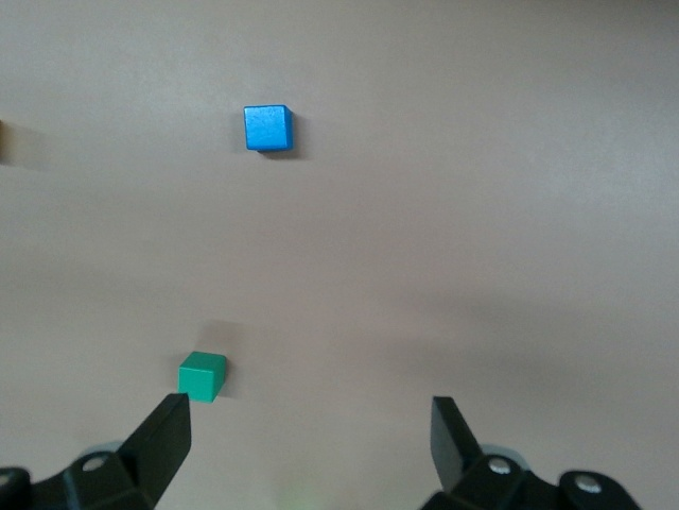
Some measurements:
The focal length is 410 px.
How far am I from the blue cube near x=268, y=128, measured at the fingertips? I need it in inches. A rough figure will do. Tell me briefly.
From the end effector fingertips to the blue cube near x=268, y=128 it is 16 inches.

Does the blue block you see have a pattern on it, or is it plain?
Plain, solid blue

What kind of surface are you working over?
It's a plain, pale greyish-beige flat surface.

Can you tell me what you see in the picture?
I see a blue cube and a green cube lying apart on a pale surface, with two black gripper fingers at the bottom and a bit of something brown at the left edge.

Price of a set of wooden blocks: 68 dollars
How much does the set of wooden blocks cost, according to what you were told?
The set of wooden blocks costs 68 dollars.

